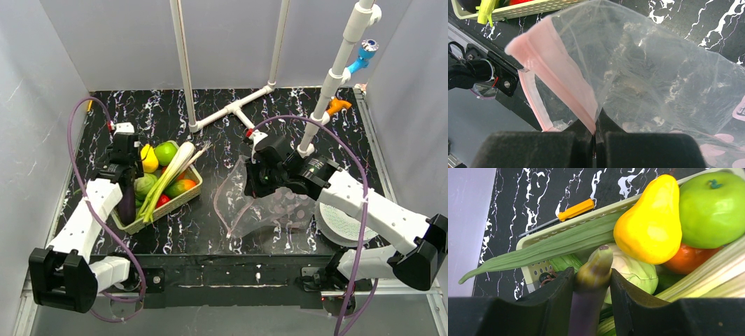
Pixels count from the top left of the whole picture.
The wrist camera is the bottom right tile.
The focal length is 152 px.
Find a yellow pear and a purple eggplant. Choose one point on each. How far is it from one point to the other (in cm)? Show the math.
Yellow pear: pixel (649, 224), depth ~ 13.6 cm
Purple eggplant: pixel (588, 308), depth ~ 13.5 cm
Offset in the image plane ~ 9.3 cm
Depth offset = 13.6 - 13.5 = 0.1 cm
Straight-line distance = sqrt(offset in the image plane**2 + depth offset**2) = sqrt(9.3**2 + 0.1**2) = 9.3 cm
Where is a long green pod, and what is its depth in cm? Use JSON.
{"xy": [553, 246], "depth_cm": 19.5}
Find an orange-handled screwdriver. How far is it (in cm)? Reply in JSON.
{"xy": [570, 212], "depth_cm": 26.9}
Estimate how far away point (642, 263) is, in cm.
18.9
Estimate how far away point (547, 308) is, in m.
0.062
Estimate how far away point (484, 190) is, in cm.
31.0
